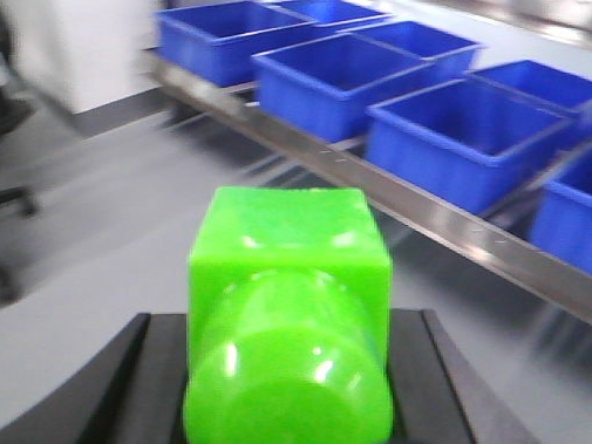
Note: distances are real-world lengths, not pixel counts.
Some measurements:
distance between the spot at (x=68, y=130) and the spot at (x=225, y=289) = 241 cm
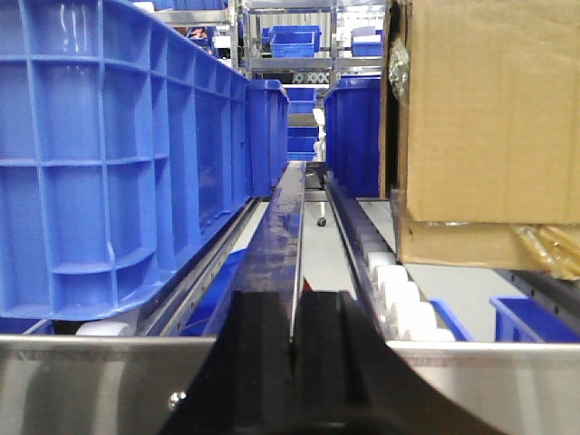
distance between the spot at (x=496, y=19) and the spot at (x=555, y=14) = 3 cm
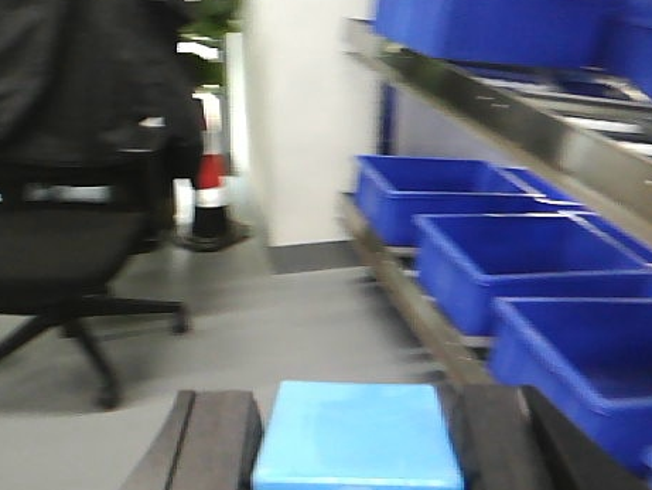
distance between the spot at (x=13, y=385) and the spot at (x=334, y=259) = 115 cm
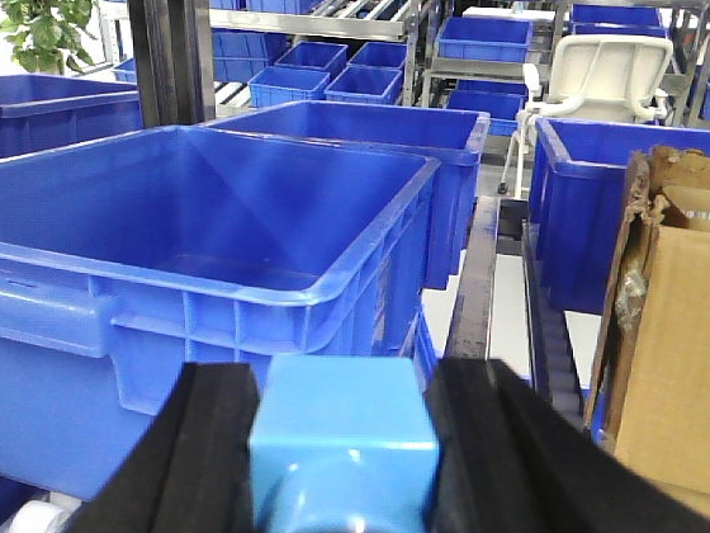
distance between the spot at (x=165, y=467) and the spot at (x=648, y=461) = 38 cm
